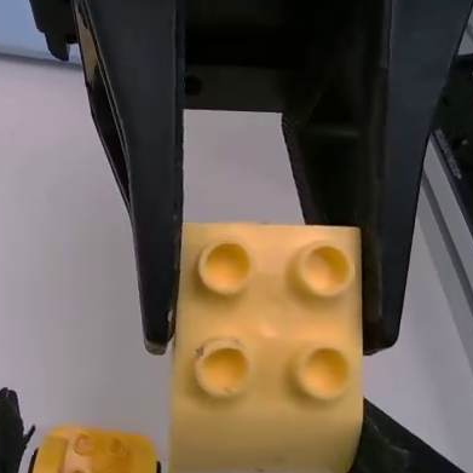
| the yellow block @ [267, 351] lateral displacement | Right 1.6 centimeters. |
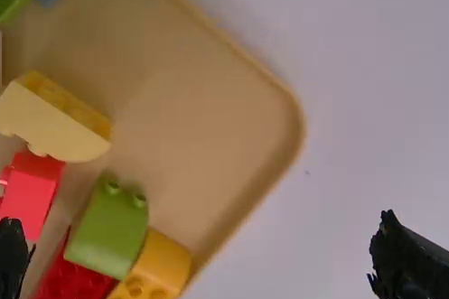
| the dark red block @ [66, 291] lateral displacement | Left 7.0 centimeters. |
